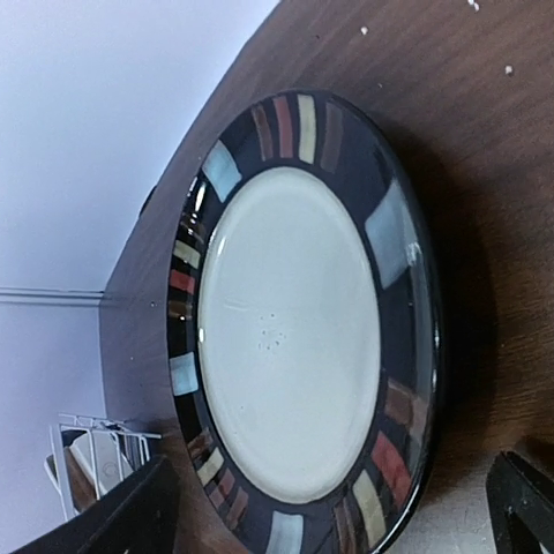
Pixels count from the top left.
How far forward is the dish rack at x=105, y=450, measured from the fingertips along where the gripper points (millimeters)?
161 mm.

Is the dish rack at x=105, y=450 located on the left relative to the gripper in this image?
Yes.

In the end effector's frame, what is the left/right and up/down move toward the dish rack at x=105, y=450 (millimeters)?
Left by 225 mm / down by 204 mm.

